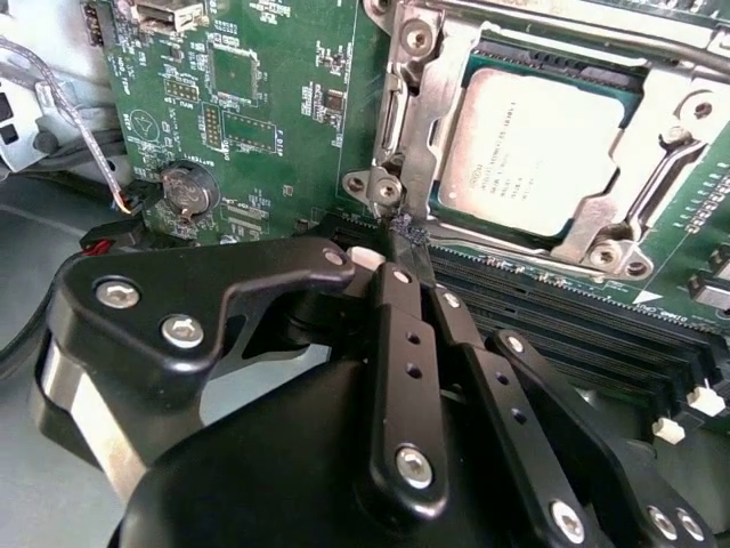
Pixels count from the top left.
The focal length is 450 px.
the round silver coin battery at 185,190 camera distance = 6.9 inches
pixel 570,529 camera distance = 2.5 inches
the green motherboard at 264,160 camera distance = 6.3 inches
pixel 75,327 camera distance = 2.7 inches
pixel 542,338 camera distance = 6.7 inches
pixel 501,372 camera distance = 3.8 inches
